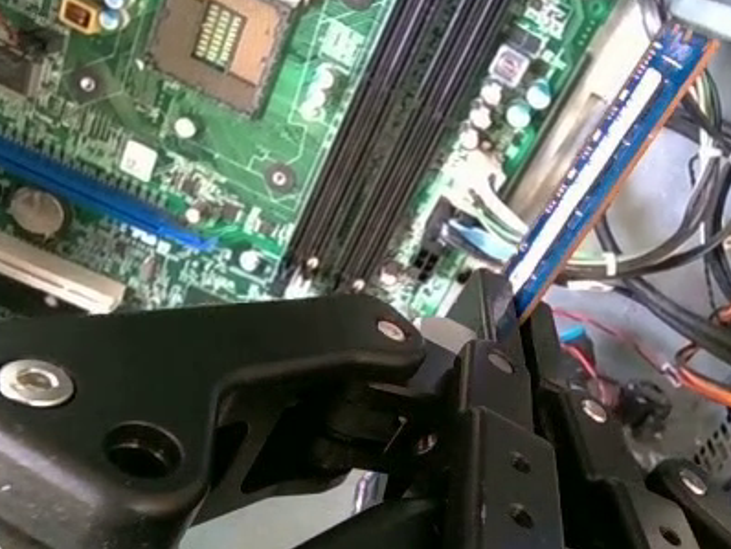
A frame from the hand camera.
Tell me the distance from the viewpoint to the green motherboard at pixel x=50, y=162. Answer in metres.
0.279m

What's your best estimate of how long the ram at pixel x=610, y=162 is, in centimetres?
6.1cm

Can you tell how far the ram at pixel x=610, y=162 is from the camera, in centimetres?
14.7cm

